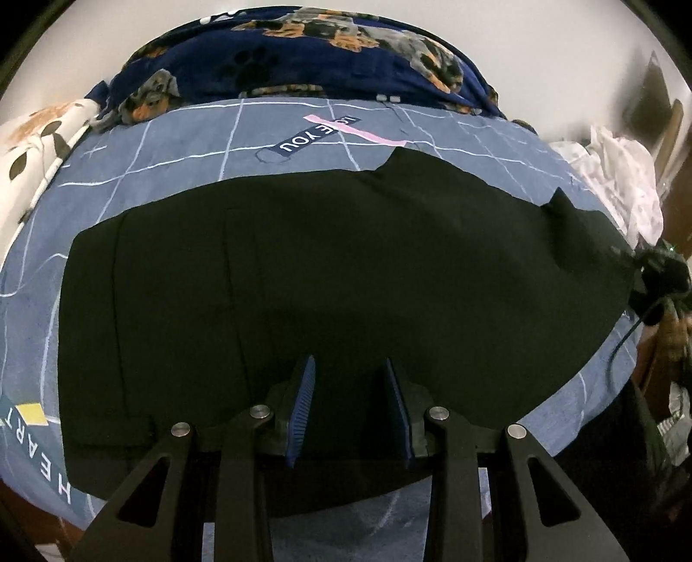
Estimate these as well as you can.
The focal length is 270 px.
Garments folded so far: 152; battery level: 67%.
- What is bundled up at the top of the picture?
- It is a dark blue patterned blanket.
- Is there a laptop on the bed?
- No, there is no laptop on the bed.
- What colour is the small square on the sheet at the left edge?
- The small square is yellow.
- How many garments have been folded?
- So far, 152 garments have been folded.
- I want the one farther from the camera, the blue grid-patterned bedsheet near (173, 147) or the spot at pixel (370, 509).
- the blue grid-patterned bedsheet near (173, 147)
